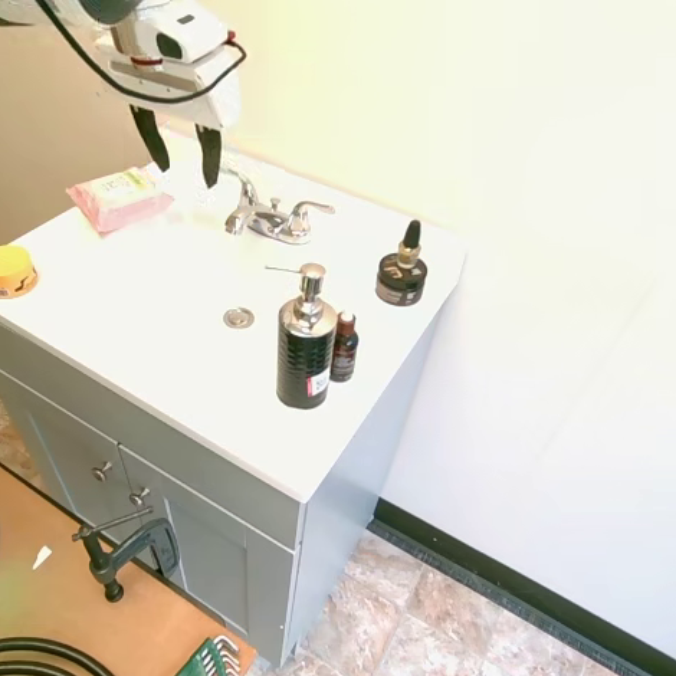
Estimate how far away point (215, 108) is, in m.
0.62
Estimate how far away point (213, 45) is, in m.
0.59
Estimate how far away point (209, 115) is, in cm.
63.4
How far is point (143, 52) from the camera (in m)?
0.60
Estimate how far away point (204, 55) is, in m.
0.59
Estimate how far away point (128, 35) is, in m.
0.59
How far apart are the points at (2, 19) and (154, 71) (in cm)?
15.9
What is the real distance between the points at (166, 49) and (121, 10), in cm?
8.2
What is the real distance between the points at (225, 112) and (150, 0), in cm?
12.6
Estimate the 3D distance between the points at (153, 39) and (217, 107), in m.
0.09
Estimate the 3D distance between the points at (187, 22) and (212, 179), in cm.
18.9
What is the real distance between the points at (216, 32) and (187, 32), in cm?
3.2
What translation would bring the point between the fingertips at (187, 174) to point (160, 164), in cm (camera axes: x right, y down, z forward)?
-3.8, -1.5, 0.6
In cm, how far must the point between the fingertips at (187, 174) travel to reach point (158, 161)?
4.3
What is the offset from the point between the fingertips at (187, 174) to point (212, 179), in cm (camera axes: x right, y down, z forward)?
3.7, 1.5, -3.2
